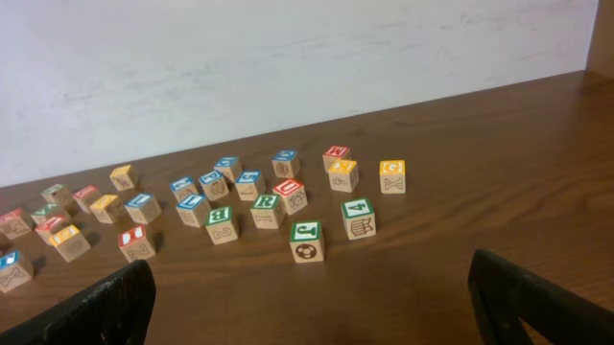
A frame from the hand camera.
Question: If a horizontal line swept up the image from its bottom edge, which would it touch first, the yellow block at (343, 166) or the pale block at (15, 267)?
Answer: the pale block

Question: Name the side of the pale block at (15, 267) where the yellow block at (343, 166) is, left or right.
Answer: right

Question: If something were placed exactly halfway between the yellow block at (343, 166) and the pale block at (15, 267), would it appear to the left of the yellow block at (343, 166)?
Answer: yes

